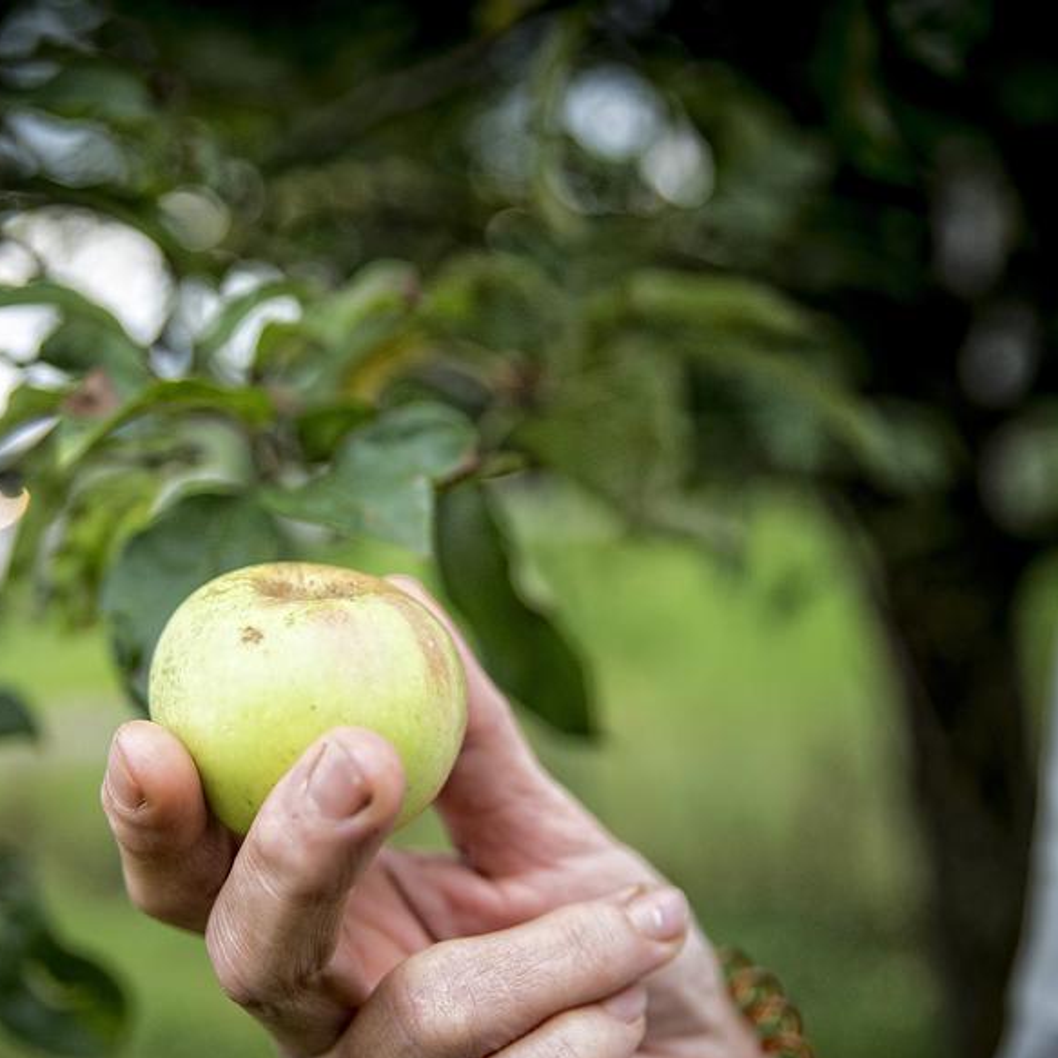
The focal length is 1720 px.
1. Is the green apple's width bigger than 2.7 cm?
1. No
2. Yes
2. Yes
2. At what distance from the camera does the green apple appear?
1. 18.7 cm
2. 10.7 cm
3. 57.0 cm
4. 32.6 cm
4. 32.6 cm
